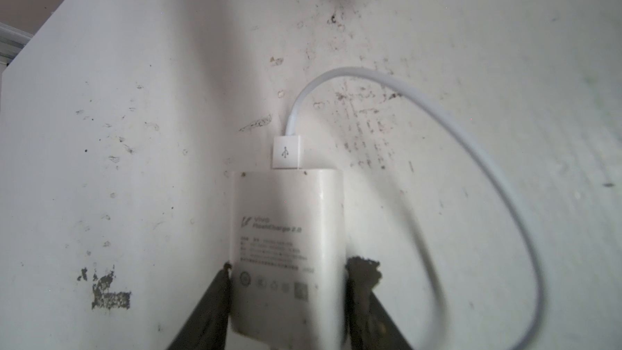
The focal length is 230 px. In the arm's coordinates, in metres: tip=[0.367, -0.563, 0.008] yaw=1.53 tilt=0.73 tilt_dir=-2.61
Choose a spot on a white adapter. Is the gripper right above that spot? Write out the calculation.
White adapter: at (273, 304)
Spot straight below the gripper: (285, 282)
Offset right in the picture ≈ 0.008 m (as if seen from straight overhead; perspective puts the point's pixel left of the landing spot)
Offset up in the picture ≈ 0.003 m
Picture right, in the arm's axes = (cos(yaw), sin(yaw)) = (cos(1.53), sin(1.53)) = (0.041, 0.999)
Picture up, in the arm's axes = (-sin(yaw), cos(yaw)) = (-0.999, 0.041)
Move = offset right × picture right + offset up × picture up = 0.008 × (0.041, 0.999) + 0.003 × (-0.999, 0.041) = (-0.003, 0.008) m
Target = tip + move = (0.367, -0.563) + (-0.003, 0.008) = (0.364, -0.555) m
Length of the move = √((-0.003)² + 0.008²) = 0.009 m
Lined up (within 0.02 m)? 0.009 < 0.02, so yes
